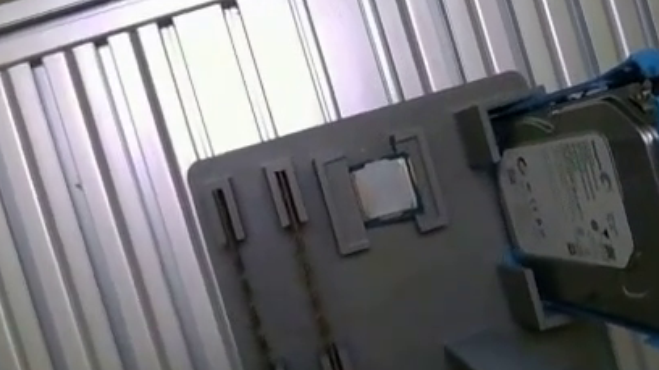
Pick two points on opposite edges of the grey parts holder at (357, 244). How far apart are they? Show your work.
Actual span ≈ 16.7 cm
Edge pixels: (233, 331), (507, 251)
Span in pixels = √((507 - 233)² + (331 - 251)²) = 285 px
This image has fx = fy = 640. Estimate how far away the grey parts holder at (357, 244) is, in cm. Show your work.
Distance = focal length × actual span / span in pixels = 640 × 16.7 / 285 = 37.5 cm
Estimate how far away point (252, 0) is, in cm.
37.5
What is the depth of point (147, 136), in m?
0.376
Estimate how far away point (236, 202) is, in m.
0.367
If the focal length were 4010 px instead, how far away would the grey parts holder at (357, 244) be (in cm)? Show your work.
Distance = focal length × actual span / span in pixels = 4010 × 16.7 / 285 = 235.0 cm
